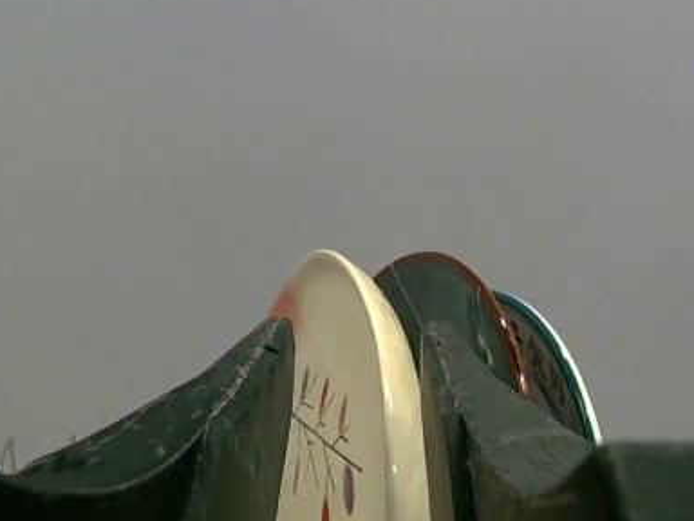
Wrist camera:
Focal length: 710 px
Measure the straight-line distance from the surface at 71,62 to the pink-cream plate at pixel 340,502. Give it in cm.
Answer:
around 33 cm
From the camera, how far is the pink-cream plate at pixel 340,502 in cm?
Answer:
around 20 cm
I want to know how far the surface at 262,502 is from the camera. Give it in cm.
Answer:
around 12 cm
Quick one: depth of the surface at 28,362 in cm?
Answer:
around 47 cm
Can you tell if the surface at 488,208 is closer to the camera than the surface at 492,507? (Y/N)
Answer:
N
